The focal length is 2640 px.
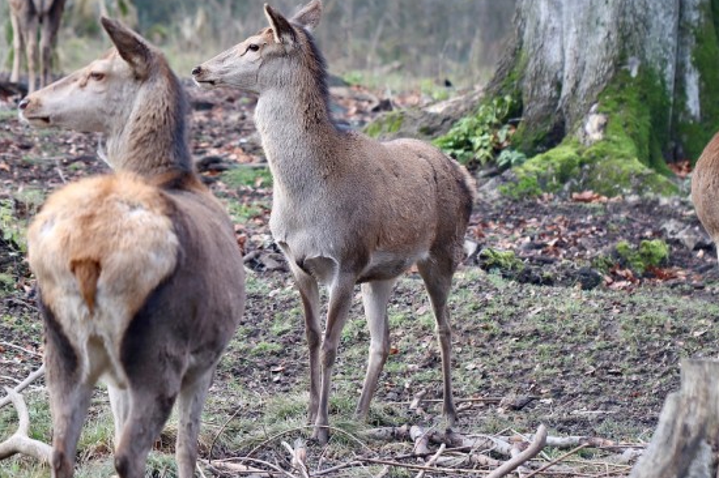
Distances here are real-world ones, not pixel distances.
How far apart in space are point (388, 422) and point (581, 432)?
109 cm

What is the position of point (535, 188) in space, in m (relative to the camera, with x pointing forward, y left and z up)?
(22.13, -1.48, 0.42)

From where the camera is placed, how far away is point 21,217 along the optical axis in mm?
19833

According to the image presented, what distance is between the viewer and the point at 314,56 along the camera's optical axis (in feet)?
47.3

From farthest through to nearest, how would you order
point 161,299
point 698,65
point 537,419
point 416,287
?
point 698,65, point 416,287, point 537,419, point 161,299

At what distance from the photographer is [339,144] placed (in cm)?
1435

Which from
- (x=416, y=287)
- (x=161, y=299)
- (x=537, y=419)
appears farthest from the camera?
(x=416, y=287)

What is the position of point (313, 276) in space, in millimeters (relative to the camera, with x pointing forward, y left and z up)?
(14039, 247, -198)

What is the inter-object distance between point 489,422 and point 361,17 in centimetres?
4076

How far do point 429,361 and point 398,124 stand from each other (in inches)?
359

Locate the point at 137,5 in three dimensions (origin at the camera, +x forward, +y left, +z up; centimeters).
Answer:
(5590, 469, 494)

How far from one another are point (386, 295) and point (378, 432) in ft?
5.72

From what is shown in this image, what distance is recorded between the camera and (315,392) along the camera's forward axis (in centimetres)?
1378

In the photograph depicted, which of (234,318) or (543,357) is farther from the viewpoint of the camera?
(543,357)

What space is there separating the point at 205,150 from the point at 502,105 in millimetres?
3508

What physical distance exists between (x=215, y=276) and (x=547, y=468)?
2.50m

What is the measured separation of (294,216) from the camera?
14.0 meters

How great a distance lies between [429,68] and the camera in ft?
146

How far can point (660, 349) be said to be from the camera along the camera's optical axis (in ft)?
53.2

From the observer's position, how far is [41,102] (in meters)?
11.7

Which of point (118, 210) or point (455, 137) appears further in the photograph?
point (455, 137)

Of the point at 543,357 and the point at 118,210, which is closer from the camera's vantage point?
the point at 118,210

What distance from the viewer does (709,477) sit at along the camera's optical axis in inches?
321
